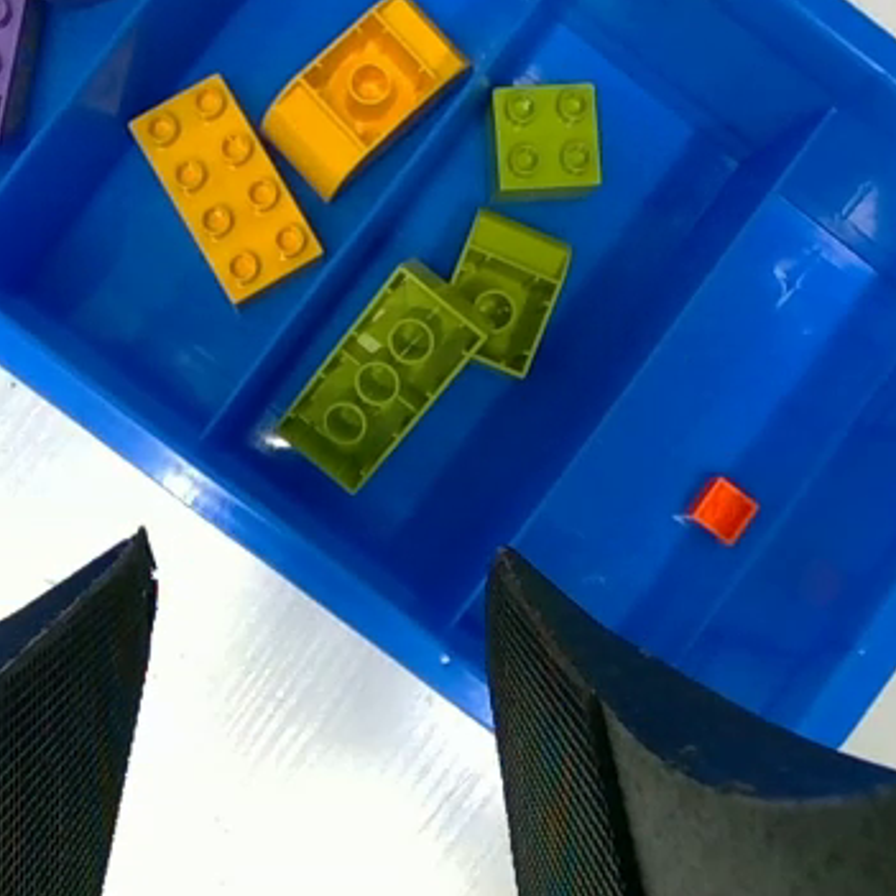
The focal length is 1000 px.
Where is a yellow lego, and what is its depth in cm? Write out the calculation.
Position in the image: (394, 59)
Edge pixels: (292, 159), (432, 24)
Size in the image = sqrt((432 - 292)^2 + (159 - 24)^2) = 194 px
Actual size ≈ 5.9 cm
Depth = focal length * actual size / size in the image = 1000 * 5.9 / 194 = 30.4 cm
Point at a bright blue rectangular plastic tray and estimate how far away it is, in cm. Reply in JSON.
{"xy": [843, 302], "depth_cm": 33.0}
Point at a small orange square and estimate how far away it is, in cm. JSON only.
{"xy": [723, 511], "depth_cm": 32.1}
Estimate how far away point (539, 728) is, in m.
0.10
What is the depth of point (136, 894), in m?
0.32
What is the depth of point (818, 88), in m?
0.27
